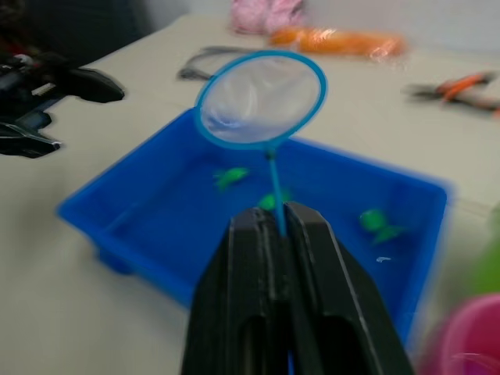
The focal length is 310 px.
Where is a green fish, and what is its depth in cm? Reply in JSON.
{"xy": [233, 175], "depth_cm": 36.5}
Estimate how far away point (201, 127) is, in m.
0.176
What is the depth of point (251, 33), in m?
0.779
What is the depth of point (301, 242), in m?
0.069
